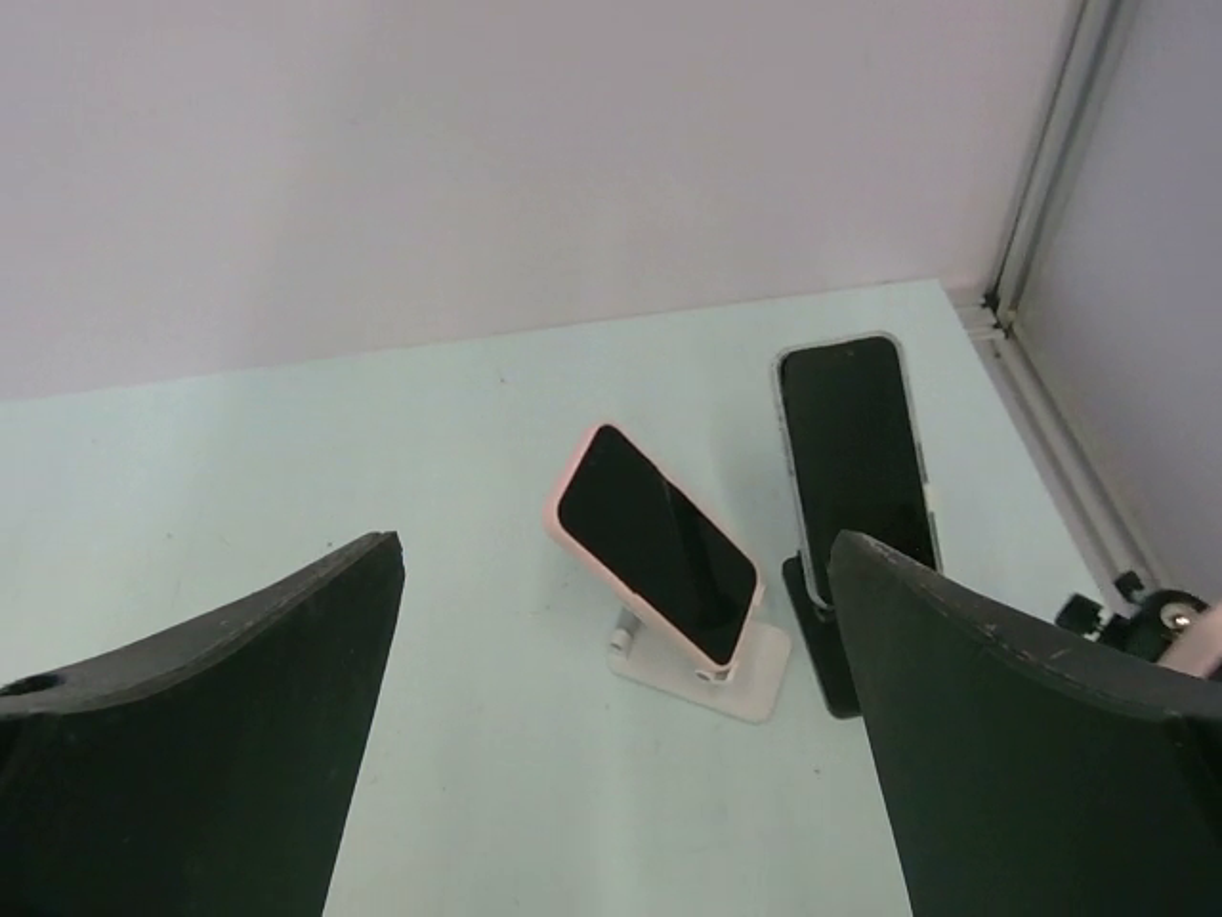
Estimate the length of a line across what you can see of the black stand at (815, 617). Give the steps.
Real size ≈ 11.3 cm
Edges: (795, 556), (850, 717)
Size in the image = sqrt((850 - 795)^2 + (717 - 556)^2) = 170 px
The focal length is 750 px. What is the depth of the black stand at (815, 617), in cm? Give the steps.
Distance = focal length * real size / size in the image = 750 * 11.3 / 170 = 49.9 cm
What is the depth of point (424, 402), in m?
0.68
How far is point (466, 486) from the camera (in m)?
0.60
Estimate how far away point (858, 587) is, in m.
0.13
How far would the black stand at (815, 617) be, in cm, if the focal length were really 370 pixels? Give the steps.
Distance = focal length * real size / size in the image = 370 * 11.3 / 170 = 24.6 cm
